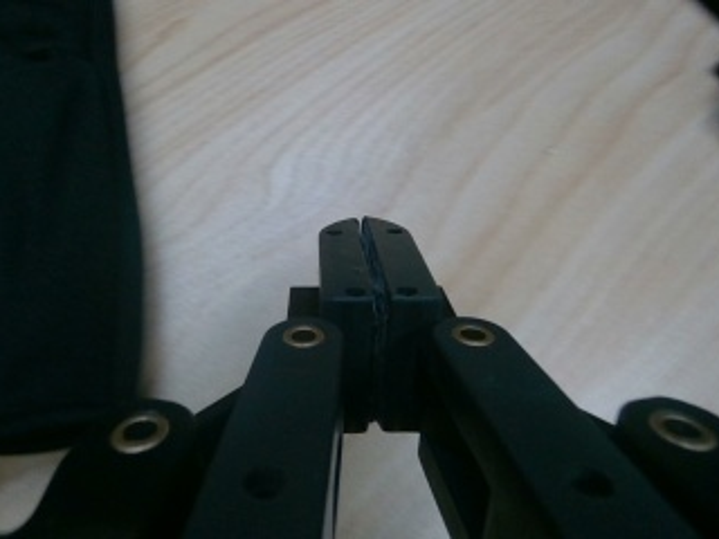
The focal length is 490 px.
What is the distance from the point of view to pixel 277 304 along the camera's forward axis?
0.444 feet

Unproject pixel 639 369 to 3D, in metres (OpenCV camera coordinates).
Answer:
(0.078, 0.028, 0.142)

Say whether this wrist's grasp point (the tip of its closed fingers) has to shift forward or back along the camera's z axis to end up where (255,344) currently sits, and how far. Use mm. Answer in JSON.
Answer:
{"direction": "forward", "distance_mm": 18}

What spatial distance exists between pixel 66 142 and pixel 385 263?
4.00 inches

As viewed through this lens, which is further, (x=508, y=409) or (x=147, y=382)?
(x=147, y=382)

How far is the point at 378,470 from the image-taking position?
0.400 ft

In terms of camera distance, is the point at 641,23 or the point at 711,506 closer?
the point at 711,506

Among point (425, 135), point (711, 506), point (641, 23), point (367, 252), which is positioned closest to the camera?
point (711, 506)

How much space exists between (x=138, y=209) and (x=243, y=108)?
49 mm

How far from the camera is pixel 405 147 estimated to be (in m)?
0.163

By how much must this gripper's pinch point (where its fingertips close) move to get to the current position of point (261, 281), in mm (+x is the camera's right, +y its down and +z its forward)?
(-31, 1, 26)

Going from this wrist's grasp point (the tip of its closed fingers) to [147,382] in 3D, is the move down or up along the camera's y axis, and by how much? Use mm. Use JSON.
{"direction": "down", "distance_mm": 27}

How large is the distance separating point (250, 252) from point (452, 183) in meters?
0.068

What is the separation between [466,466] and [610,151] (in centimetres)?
14.1

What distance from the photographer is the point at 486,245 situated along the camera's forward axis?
152mm

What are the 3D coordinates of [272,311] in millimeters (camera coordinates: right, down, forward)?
(-24, 12, 134)

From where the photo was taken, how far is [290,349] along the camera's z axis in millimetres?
73

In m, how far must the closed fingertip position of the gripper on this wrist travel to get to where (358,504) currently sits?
0.055

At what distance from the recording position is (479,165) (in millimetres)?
164

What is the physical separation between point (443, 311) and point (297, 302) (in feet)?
0.097

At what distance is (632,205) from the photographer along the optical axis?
165 millimetres

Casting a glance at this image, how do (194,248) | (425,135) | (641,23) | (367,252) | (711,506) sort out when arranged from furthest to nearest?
(641,23)
(425,135)
(194,248)
(367,252)
(711,506)

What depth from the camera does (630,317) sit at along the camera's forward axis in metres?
0.148

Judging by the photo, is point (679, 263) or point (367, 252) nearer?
point (367, 252)

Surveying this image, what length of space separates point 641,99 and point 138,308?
0.613ft

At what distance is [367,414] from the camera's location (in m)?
0.089

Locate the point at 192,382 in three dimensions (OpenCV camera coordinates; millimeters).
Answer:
(-44, 30, 124)
